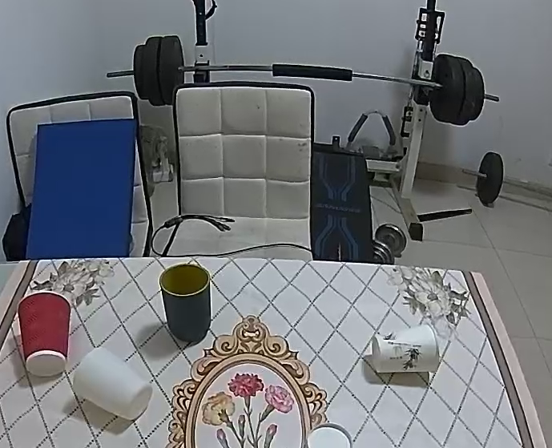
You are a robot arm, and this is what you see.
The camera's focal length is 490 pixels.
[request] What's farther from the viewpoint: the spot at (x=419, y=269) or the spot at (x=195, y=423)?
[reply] The spot at (x=419, y=269) is the farther one.
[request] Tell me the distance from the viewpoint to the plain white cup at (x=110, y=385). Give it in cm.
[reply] Somewhere near 57.1 centimetres.
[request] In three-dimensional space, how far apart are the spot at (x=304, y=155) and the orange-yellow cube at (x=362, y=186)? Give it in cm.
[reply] The camera can't see the orange-yellow cube from here.
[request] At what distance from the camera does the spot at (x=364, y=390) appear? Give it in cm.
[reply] I'd estimate 66.1 centimetres.
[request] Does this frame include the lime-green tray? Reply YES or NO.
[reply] NO.
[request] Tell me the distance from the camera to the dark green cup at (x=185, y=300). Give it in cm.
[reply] Approximately 66.3 centimetres.
